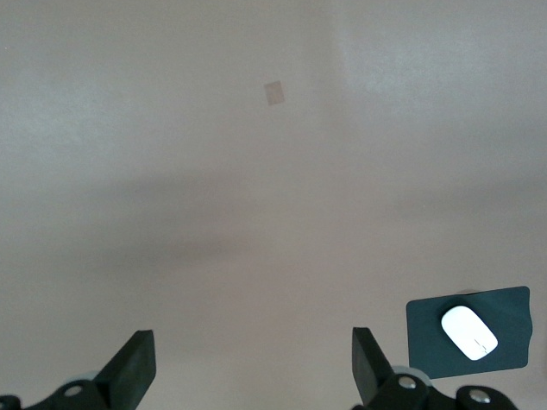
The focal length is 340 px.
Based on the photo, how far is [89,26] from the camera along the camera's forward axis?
0.45 m

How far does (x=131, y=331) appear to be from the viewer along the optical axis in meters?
0.56

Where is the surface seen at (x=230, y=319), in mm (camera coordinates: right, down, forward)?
(-71, 192, 557)

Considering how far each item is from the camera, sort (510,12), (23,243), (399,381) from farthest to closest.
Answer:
(23,243), (510,12), (399,381)

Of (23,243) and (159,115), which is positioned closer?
(159,115)

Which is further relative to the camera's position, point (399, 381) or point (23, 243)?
point (23, 243)

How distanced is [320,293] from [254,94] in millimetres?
327

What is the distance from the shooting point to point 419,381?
0.10m

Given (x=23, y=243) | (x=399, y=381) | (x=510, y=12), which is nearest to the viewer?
(x=399, y=381)

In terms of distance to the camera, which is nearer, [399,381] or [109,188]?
[399,381]

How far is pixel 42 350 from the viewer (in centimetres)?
57.1

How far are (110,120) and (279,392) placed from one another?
0.53 metres

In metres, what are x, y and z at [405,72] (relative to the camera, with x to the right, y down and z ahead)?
(0.185, -0.185, 0.465)

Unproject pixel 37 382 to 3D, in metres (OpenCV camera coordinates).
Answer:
(-0.417, 0.314, 0.587)

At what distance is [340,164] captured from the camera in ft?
1.63

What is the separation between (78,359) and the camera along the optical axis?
57.6cm

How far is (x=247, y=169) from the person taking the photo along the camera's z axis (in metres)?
0.50

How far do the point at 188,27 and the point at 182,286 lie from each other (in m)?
0.39

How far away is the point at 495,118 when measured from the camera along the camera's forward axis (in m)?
0.48

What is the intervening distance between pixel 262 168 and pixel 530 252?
0.45 m

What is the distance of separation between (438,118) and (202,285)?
1.446 feet

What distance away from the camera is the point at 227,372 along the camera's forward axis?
22.89 inches

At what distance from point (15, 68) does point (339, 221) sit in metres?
0.51
